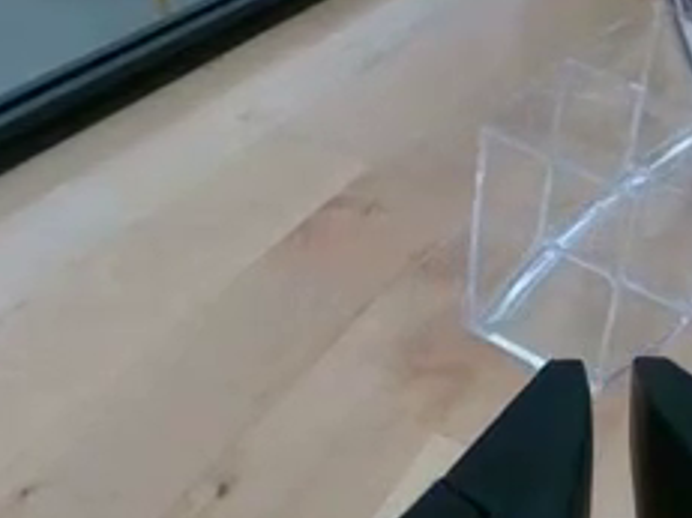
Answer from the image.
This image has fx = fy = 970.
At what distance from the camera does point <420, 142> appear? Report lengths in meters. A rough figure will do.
It's 0.42 m away.
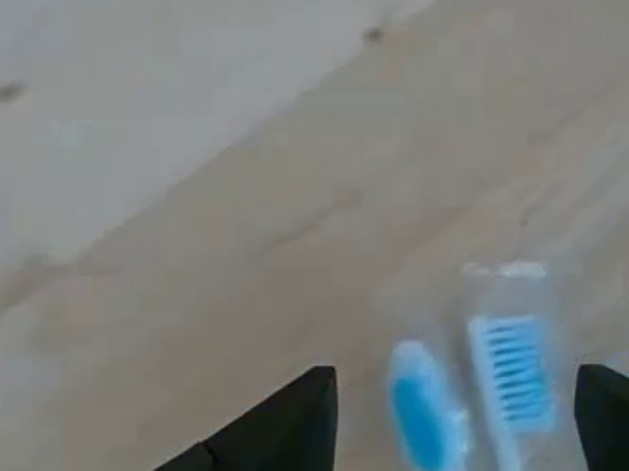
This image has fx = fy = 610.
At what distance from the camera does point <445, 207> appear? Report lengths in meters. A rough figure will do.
It's 0.16 m away.
